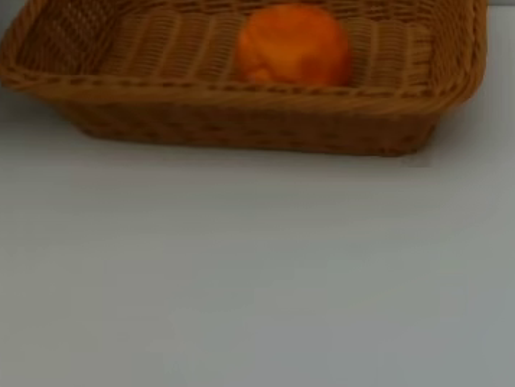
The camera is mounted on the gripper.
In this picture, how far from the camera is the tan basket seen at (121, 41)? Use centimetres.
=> 63.6 centimetres
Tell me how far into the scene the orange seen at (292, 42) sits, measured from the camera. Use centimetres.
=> 53.3 centimetres
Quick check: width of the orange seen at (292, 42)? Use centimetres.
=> 7.0 centimetres
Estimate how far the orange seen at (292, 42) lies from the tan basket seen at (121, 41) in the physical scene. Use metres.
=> 0.168 metres
